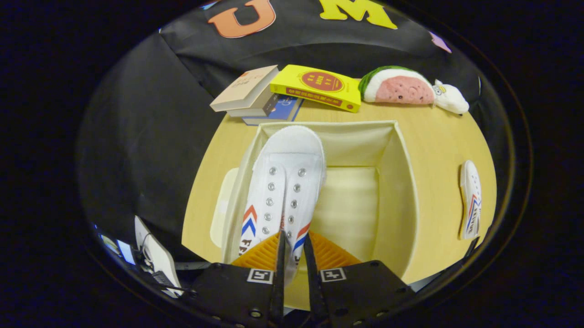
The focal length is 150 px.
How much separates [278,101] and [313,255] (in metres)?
0.465

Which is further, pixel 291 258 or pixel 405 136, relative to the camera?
pixel 405 136

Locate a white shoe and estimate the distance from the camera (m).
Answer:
(285,182), 0.135 m

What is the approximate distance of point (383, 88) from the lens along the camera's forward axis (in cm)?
31.1

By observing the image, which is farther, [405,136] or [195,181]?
[195,181]

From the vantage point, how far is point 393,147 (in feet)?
0.558

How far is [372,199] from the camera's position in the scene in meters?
0.256

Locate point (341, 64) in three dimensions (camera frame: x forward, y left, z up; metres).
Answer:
(0.481, -0.207, 0.533)

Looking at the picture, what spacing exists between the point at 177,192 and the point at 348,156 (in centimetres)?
91.0

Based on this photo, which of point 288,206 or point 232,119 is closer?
point 288,206

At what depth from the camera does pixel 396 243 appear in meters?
0.123

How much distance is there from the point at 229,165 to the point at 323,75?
1.434 ft

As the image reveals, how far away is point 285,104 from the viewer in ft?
1.357

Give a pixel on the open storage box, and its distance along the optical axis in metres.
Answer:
(397, 182), 0.163 metres

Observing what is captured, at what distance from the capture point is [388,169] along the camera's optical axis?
20.5cm

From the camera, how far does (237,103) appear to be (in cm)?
37.1

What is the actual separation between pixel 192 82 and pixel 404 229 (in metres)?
1.041

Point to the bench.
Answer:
(438, 141)

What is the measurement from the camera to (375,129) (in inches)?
6.73

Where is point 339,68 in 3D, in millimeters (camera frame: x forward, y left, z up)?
(504, -200, 521)
